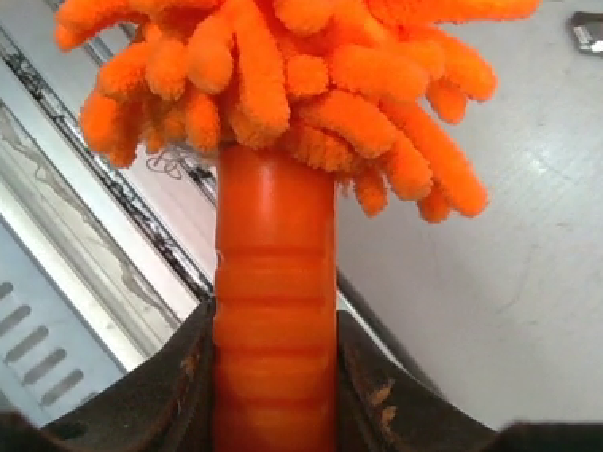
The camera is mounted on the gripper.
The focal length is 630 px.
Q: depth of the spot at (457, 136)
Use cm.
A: 29.1 centimetres
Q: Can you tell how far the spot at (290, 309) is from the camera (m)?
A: 0.115 metres
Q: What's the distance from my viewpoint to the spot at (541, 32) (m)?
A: 0.310 metres
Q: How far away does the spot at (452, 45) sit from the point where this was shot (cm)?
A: 12.0 centimetres
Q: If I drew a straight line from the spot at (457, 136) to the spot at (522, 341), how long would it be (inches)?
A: 3.8 inches
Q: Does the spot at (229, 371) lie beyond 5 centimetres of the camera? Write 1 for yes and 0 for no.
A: 1
